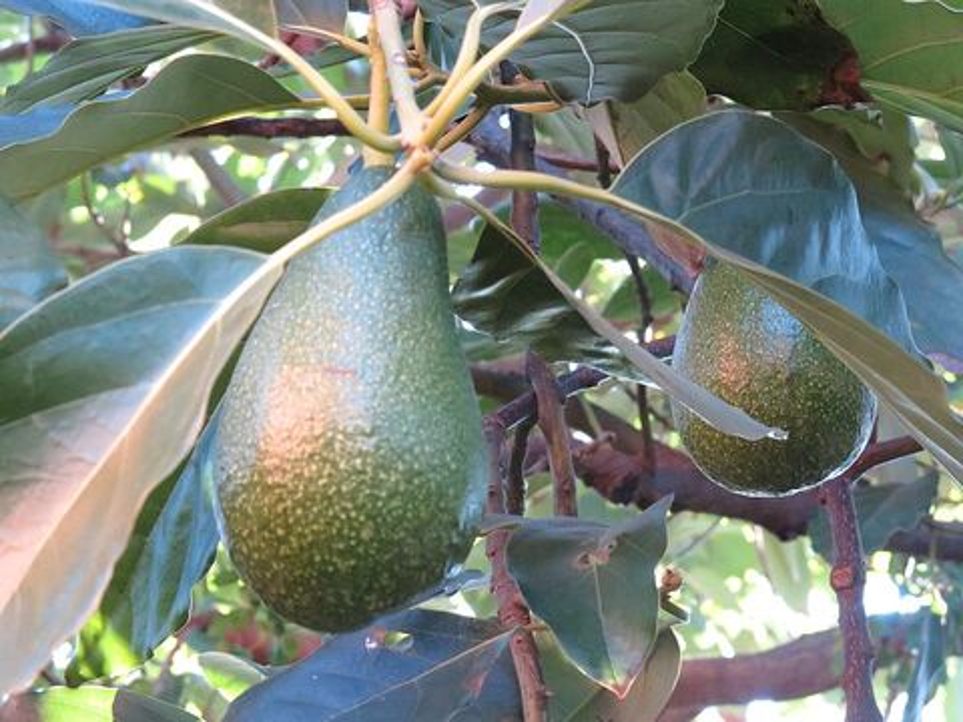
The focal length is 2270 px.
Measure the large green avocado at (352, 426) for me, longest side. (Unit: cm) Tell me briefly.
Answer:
12.5 centimetres.
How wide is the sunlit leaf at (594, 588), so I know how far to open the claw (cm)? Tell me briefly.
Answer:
Probably around 5.6 centimetres.
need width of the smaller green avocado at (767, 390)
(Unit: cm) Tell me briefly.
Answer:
Probably around 7.6 centimetres.
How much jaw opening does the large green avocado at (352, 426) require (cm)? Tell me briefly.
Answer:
It's about 7.0 centimetres across.
